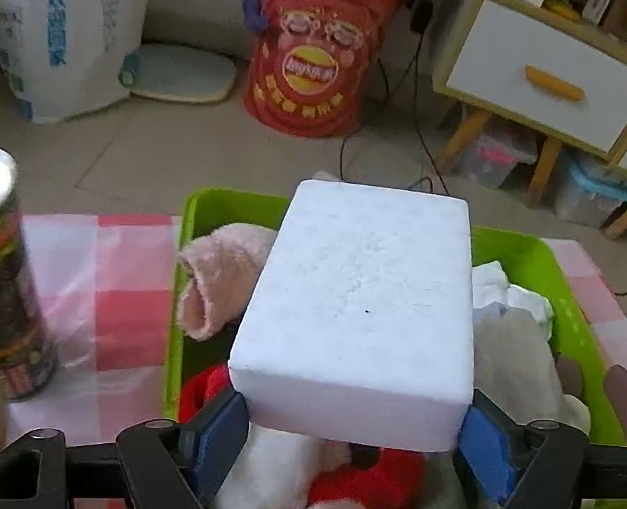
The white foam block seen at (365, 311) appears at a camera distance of 5in.
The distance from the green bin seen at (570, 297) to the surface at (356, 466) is 8in.
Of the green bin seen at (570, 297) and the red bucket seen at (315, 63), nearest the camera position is the green bin.
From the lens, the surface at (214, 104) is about 41in away.
